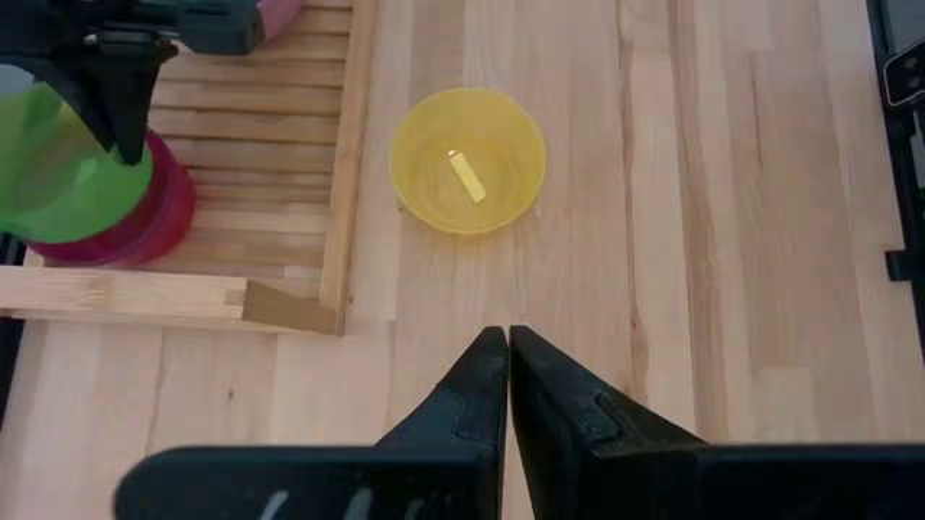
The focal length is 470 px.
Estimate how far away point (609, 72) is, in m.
0.419
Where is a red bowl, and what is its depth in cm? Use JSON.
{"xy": [146, 221], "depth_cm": 33.8}
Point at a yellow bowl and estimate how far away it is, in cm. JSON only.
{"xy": [470, 161], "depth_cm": 40.1}
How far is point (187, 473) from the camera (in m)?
0.035
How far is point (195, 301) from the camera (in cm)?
21.1
